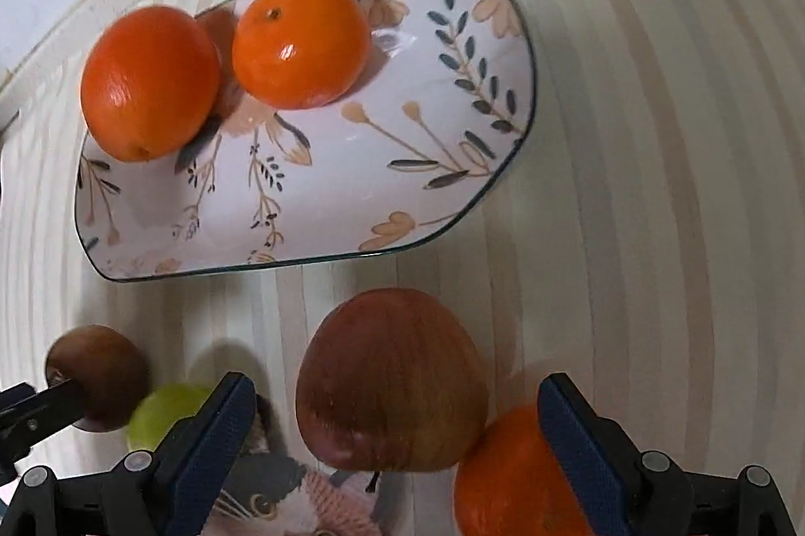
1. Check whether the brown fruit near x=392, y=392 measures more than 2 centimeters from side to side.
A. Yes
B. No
A.
